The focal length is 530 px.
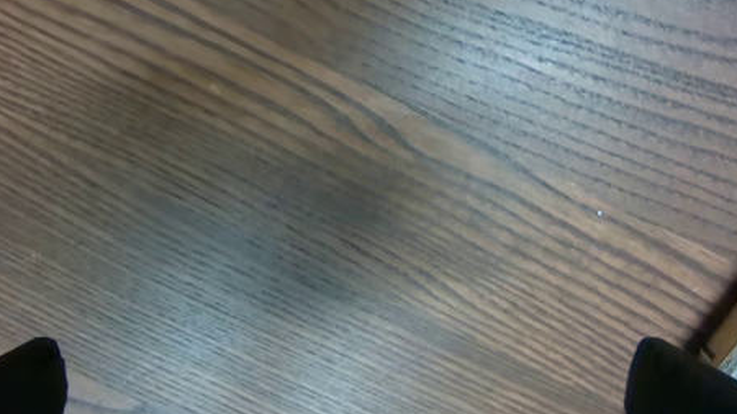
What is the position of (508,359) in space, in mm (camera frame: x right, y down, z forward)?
(56, 61, 221)

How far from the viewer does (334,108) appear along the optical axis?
0.190 metres

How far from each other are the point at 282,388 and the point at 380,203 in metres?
0.090

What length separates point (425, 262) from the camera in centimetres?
20.8

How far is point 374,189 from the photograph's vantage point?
0.652 ft

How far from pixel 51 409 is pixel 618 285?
0.194 m

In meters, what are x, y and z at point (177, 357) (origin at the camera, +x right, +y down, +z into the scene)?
(-0.079, 0.062, 0.219)

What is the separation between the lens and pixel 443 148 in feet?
0.639

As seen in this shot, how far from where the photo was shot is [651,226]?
0.205 metres

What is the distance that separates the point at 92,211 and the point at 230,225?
0.177ft

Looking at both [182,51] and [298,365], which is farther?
[298,365]

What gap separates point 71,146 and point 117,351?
0.284ft

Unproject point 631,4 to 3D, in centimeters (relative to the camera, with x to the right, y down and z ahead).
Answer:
(8.9, -6.9, 18.1)

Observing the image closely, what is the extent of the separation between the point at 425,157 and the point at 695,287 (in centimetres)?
11.7

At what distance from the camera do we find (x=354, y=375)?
222 millimetres

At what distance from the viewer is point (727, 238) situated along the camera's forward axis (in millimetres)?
207

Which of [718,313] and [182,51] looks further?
[718,313]

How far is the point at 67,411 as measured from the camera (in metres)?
0.226

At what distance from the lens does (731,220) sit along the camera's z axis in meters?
0.205

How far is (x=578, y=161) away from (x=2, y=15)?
0.214 meters
